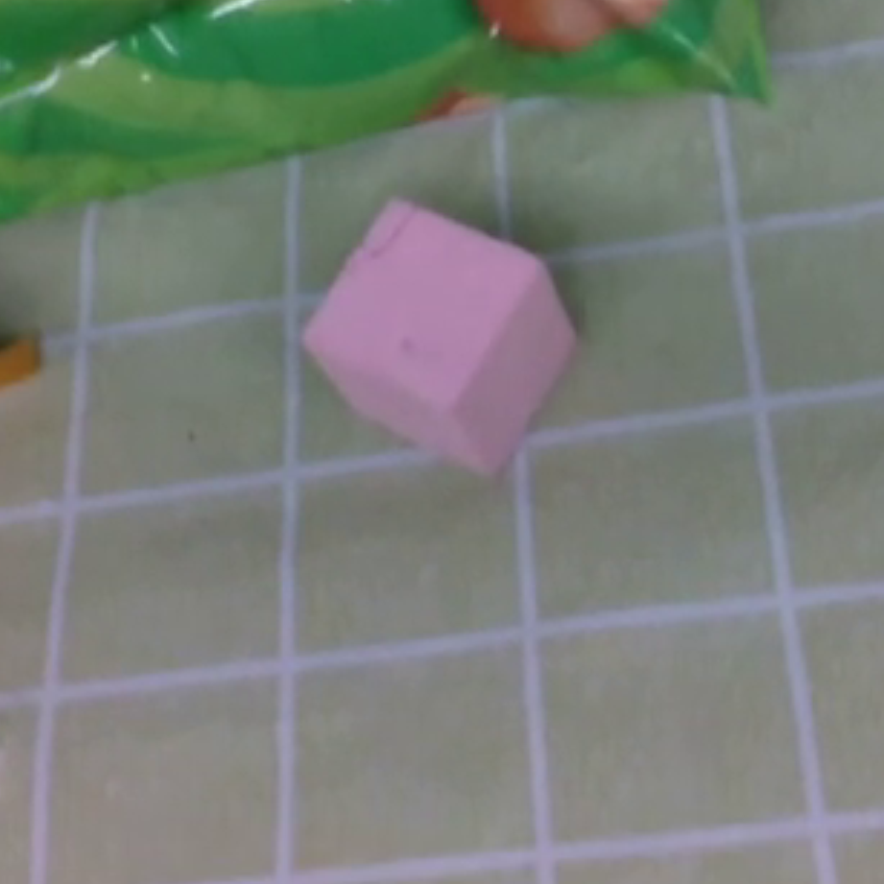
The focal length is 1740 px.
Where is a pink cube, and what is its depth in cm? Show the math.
Location: (442, 335)
Endpoints: (342, 273), (548, 394)
Size in pixels = sqrt((548 - 342)**2 + (394 - 273)**2) = 239 px
Physical size ~ 4.8 cm
Depth = focal length * physical size / size in pixels = 1740 * 4.8 / 239 = 34.9 cm
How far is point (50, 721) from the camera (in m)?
0.339
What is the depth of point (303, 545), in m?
0.345
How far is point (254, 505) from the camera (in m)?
0.351
